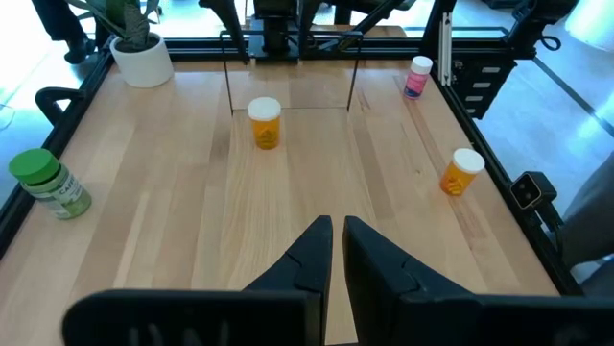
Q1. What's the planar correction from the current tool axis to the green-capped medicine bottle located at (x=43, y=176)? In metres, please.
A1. 0.34 left, 0.07 down

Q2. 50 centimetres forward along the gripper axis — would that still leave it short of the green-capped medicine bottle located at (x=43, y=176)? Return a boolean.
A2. False

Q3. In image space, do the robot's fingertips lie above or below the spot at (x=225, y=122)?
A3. Below

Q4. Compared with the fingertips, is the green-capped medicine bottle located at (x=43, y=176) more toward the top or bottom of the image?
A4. Top

